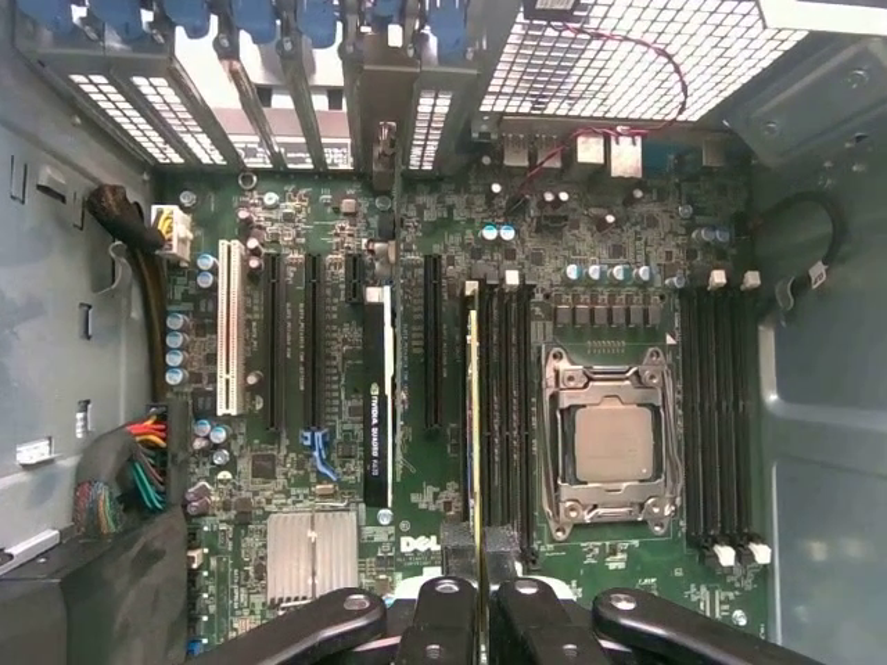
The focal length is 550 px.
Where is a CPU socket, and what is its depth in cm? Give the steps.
Position in the image: (611, 463)
Opposite edges: (605, 366), (614, 521)
Apparent size = √((614 - 605)² + (521 - 366)²) = 155 px
Physical size ≈ 8.3 cm
Depth = focal length · physical size / apparent size = 550 · 8.3 / 155 = 29.5 cm
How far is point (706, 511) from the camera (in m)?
0.300
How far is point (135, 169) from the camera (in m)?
0.258
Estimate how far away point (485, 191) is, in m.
0.299
